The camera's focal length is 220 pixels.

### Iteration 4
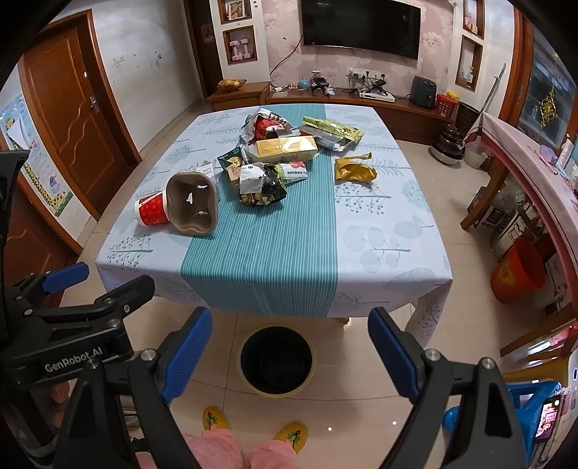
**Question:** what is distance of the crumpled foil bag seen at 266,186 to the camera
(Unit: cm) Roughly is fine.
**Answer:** 32

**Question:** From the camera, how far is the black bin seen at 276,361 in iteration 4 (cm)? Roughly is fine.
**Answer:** 77


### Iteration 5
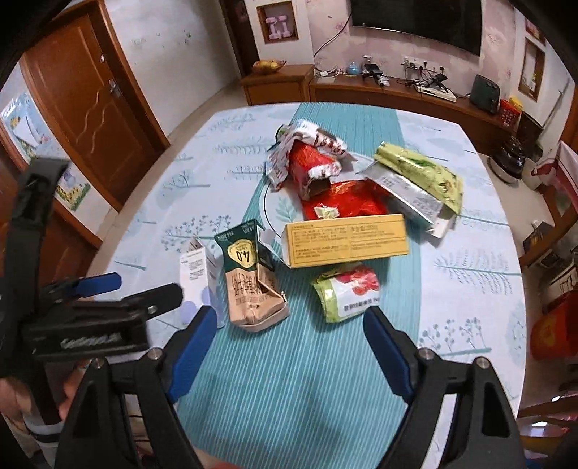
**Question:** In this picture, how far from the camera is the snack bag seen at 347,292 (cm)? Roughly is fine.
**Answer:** 19


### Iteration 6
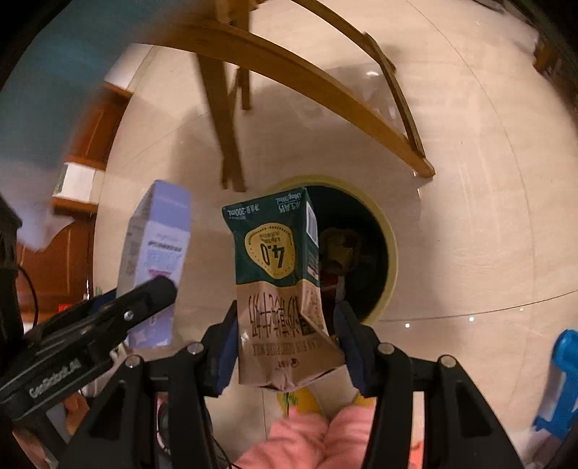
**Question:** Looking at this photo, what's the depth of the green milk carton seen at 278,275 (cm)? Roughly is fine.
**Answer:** 11

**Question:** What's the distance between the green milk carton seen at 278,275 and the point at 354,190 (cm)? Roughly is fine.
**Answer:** 20

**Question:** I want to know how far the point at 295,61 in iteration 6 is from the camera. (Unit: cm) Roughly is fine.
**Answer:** 16


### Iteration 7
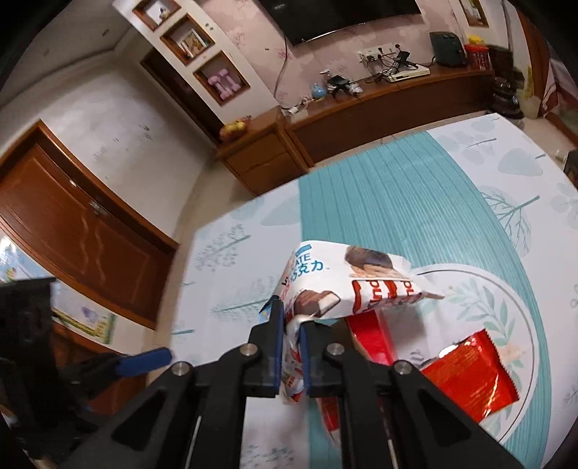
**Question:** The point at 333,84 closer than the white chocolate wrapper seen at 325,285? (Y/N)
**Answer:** N

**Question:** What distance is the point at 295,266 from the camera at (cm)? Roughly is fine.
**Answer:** 12


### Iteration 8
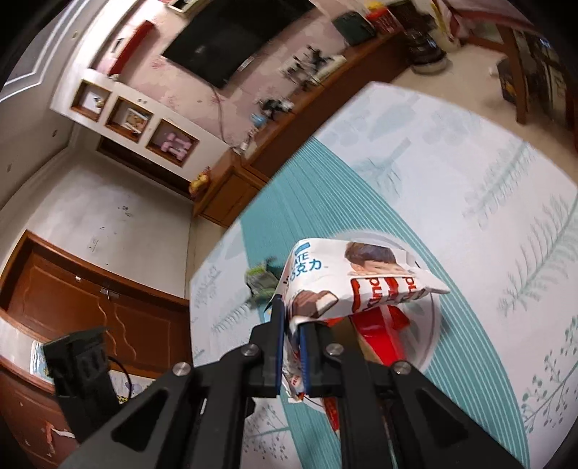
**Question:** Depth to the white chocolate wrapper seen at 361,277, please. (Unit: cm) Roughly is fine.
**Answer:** 11

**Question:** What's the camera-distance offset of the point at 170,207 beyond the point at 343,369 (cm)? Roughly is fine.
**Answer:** 278

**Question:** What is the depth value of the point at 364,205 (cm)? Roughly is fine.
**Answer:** 24

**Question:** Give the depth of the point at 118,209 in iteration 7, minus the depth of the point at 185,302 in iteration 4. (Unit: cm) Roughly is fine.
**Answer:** 112

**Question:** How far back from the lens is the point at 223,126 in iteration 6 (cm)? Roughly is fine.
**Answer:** 29

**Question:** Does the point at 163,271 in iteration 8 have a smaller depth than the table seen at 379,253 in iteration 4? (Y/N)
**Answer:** N

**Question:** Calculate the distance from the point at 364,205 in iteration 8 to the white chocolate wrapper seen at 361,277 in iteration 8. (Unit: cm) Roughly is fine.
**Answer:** 16

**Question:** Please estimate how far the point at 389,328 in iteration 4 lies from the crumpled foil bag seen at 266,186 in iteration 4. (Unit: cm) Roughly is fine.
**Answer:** 28

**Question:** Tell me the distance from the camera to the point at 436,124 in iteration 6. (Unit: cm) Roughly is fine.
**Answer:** 42

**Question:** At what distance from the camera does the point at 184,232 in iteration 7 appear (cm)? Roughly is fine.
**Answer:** 211

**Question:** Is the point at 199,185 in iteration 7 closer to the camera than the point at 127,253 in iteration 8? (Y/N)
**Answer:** N

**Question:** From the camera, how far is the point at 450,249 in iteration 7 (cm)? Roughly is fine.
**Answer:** 17

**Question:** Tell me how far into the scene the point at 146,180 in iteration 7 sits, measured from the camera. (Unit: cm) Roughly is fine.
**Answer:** 185

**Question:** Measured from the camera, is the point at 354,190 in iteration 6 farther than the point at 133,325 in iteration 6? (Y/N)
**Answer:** Y

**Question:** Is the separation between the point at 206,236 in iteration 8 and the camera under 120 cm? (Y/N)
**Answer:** N

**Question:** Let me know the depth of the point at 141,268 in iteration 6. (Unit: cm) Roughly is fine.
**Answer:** 11

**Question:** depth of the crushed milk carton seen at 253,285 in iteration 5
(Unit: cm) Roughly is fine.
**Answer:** 21

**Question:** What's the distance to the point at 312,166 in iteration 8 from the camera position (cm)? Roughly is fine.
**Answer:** 34

